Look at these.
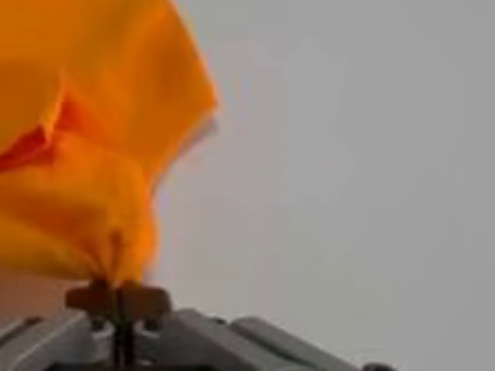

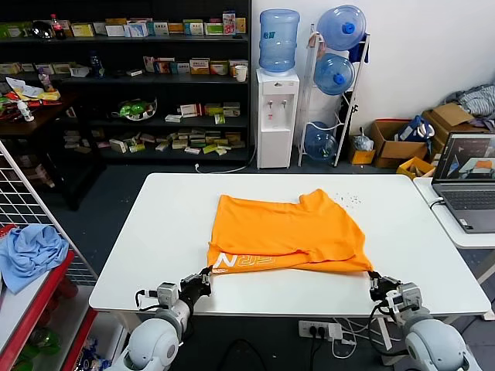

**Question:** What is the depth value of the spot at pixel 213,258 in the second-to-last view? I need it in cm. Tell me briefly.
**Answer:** 28.6cm, roughly.

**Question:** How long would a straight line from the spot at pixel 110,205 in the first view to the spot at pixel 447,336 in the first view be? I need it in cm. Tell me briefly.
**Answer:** ~13.7cm

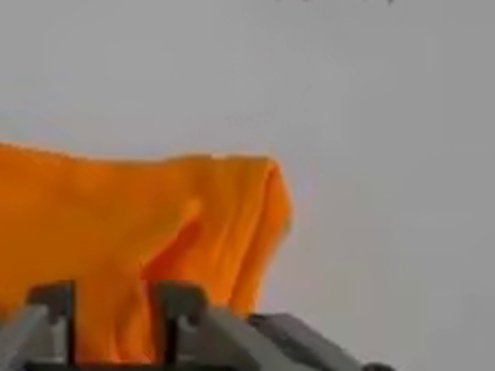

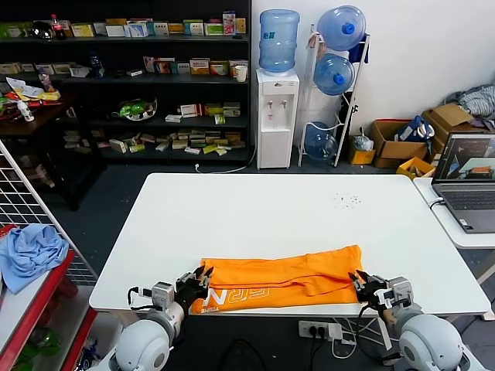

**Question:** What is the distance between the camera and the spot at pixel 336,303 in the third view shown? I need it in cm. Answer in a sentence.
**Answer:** I'd estimate 32.6cm.

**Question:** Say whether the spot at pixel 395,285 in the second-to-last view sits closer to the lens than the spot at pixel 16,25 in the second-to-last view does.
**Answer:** Yes

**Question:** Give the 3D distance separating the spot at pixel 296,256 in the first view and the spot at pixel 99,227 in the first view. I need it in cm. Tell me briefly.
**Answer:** About 8.6cm, straight-line.

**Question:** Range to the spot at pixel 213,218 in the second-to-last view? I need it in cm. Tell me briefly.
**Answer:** 31.2cm from the camera.

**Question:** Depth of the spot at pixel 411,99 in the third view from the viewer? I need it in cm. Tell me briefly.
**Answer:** About 44.5cm from the camera.

